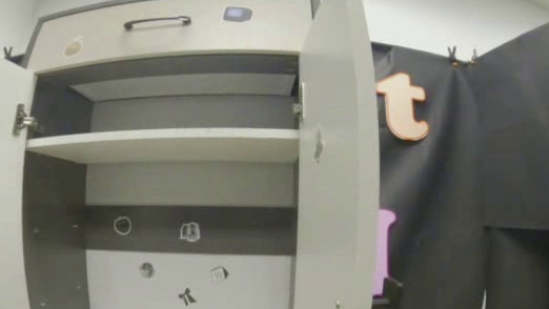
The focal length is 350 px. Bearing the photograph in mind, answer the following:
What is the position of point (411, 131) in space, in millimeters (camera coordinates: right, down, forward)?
(484, -113, 1142)

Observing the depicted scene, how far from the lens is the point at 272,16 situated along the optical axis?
1.932 ft

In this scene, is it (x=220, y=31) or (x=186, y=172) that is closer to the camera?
(x=220, y=31)

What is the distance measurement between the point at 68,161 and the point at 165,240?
13.50 inches

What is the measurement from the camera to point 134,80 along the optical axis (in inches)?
27.18

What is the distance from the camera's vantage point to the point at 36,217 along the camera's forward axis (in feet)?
1.856

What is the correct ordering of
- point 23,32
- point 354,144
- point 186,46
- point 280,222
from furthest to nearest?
1. point 23,32
2. point 280,222
3. point 186,46
4. point 354,144

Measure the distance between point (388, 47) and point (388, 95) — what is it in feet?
0.885

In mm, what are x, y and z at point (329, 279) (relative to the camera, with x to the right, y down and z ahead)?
(52, 125, 282)

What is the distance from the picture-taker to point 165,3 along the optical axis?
0.585 m

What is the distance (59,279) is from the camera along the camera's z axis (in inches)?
24.43

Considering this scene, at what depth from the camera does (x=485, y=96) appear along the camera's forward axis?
113.5 cm

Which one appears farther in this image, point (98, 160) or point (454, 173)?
point (454, 173)

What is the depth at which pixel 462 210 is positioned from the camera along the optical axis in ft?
3.405

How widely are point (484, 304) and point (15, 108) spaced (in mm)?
1481

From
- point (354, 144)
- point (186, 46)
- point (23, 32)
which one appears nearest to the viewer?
point (354, 144)

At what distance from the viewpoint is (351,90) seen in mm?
254

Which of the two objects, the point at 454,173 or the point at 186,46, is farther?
the point at 454,173

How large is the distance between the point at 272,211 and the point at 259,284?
8.52 inches

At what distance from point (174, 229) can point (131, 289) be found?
226 mm

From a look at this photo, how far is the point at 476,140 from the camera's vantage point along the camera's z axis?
3.691ft

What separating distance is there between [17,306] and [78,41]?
1.927 feet

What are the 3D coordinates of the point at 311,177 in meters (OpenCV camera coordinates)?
(0.047, 0.031, 0.420)
